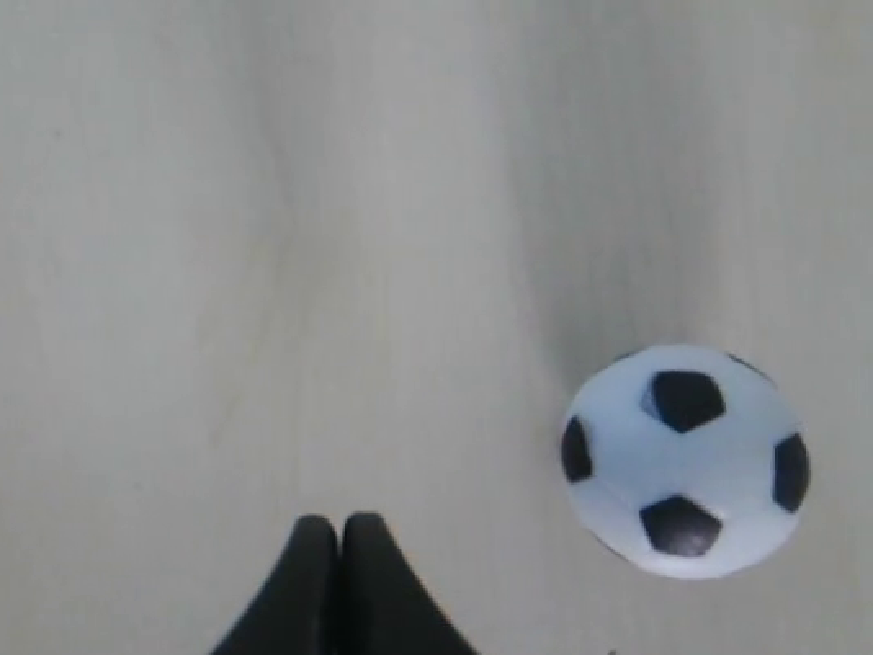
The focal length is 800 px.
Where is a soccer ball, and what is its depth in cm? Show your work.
Position in the image: (685, 463)
Edge pixels: (647, 348), (723, 576)
Span in pixels = √((723 − 647)² + (576 − 348)²) = 240 px
Real span ≈ 3.4 cm
Depth = focal length × real span / span in pixels = 800 × 3.4 / 240 = 11.3 cm
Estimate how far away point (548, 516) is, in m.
0.145
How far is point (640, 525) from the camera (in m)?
0.114
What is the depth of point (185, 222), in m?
0.138
